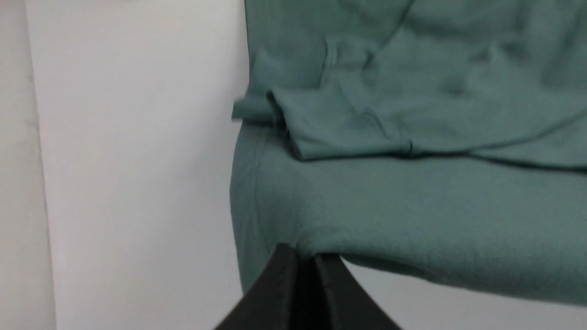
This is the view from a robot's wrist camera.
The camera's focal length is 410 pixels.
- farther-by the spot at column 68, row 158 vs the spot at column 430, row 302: 15.7 cm
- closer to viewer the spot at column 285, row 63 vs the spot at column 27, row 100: the spot at column 285, row 63
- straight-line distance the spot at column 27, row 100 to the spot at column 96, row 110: 11.0 cm
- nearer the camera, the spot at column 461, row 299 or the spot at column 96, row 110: the spot at column 461, row 299
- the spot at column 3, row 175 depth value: 44.1 cm
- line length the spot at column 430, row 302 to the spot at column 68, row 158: 37.6 cm
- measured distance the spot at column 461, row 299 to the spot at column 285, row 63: 22.2 cm
